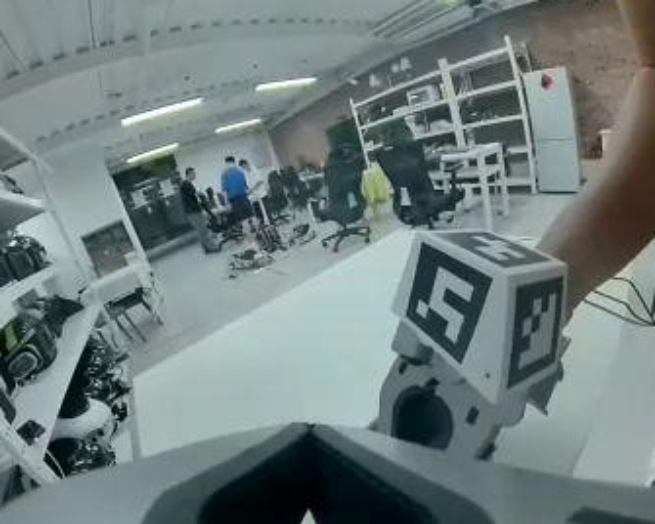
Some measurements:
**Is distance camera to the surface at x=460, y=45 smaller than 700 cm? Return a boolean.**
True

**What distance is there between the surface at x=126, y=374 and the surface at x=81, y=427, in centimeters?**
About 76.5 cm, straight-line.

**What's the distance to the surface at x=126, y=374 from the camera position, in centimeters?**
The camera is 166.7 cm from the surface at x=126, y=374.

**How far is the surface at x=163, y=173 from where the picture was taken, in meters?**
Roughly 5.125 m from the viewpoint.

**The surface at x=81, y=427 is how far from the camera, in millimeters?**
Approximately 951 mm.

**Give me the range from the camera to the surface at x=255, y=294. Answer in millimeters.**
That's 2961 mm.

